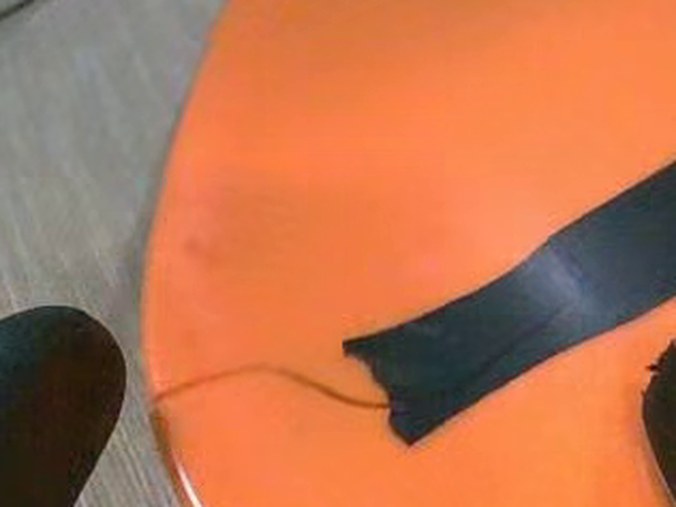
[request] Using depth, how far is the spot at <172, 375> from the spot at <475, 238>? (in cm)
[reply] 4.9cm
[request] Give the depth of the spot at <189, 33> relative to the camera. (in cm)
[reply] 18.9cm
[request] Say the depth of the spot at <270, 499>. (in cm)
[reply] 10.8cm
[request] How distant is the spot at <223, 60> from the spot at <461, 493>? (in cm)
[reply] 8.8cm
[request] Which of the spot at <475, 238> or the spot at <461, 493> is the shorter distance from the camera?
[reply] the spot at <461, 493>
